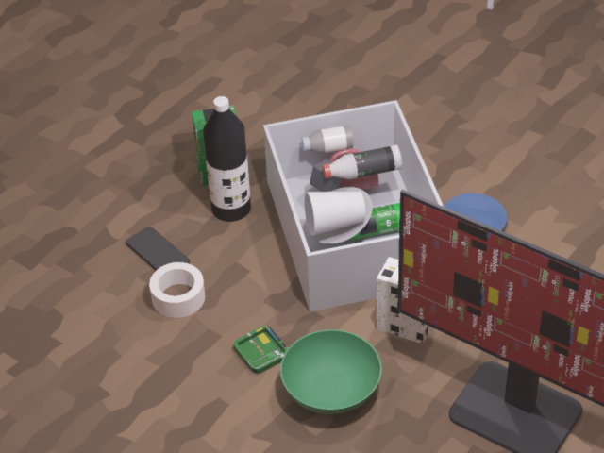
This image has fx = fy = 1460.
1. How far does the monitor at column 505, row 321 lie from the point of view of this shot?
8.7 feet
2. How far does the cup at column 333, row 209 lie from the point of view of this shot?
9.9 feet
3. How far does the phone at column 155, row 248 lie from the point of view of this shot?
10.3 feet
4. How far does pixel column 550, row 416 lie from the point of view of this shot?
9.2 feet
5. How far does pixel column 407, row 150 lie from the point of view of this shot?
10.4 feet
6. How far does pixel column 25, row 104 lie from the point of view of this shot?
11.5 feet
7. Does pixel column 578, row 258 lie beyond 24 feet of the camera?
no
